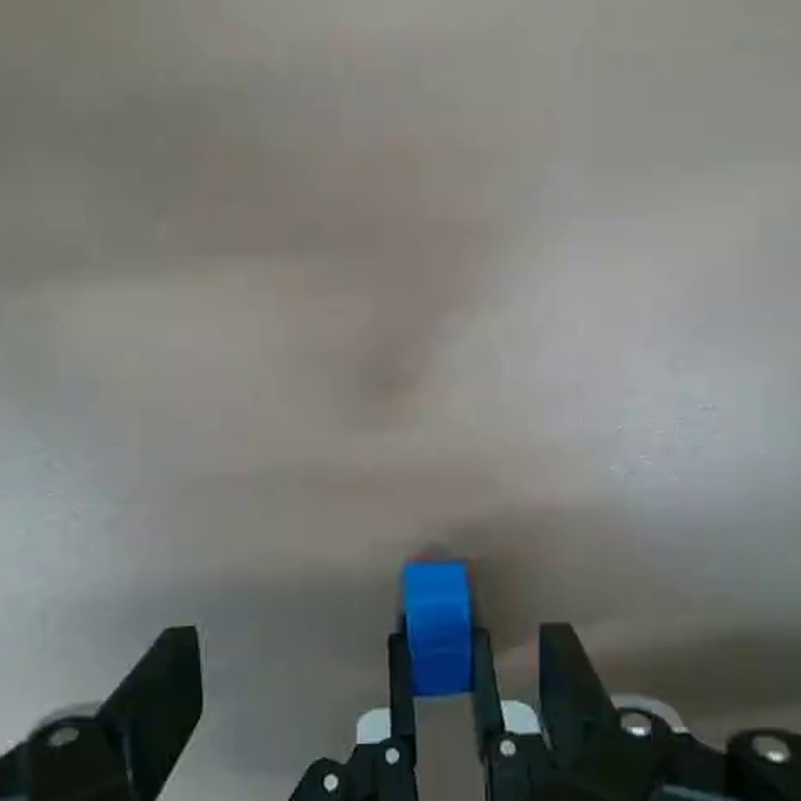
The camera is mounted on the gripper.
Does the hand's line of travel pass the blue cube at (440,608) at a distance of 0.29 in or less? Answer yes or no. no
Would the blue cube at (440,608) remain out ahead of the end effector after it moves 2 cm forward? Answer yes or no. yes
